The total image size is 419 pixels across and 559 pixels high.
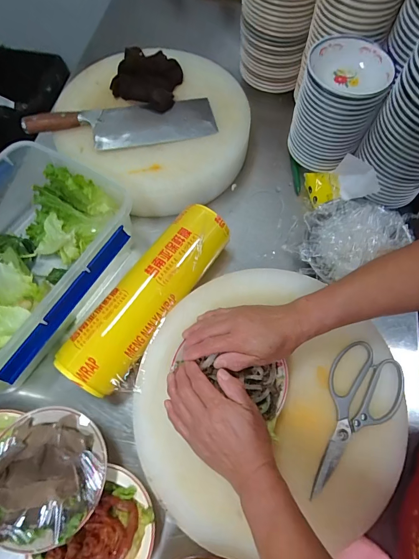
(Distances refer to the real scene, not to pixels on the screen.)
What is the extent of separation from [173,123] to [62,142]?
19.1cm

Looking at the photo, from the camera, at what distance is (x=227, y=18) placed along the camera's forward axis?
0.86m

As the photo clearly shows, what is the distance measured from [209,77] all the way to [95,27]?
2.250 feet

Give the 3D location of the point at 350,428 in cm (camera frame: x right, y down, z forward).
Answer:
(17.8, 18.6, 41.8)

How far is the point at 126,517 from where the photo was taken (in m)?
0.45

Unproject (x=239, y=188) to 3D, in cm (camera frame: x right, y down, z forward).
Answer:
(6.2, -18.1, 64.5)

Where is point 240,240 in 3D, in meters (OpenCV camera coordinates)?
(0.059, -0.074, 0.605)

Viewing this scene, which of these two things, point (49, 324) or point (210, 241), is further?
point (210, 241)

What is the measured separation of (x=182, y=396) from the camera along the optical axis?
1.325 ft

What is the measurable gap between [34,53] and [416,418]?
1.45 metres

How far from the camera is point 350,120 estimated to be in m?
0.52

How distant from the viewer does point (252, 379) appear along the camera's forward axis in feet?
1.39

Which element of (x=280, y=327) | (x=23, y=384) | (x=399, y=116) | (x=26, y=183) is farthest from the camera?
(x=26, y=183)

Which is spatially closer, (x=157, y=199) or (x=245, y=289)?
(x=245, y=289)

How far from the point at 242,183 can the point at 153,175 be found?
0.18 meters

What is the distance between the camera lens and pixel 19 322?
0.51 meters

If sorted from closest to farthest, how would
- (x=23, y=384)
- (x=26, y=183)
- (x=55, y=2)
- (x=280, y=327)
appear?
1. (x=280, y=327)
2. (x=23, y=384)
3. (x=26, y=183)
4. (x=55, y=2)

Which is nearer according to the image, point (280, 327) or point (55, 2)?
point (280, 327)

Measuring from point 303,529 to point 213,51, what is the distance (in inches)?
46.26

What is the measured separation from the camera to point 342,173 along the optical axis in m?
0.57

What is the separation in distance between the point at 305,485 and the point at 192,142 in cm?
54.4

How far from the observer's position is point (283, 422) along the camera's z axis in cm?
43.7

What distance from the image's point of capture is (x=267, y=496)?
33.5 centimetres
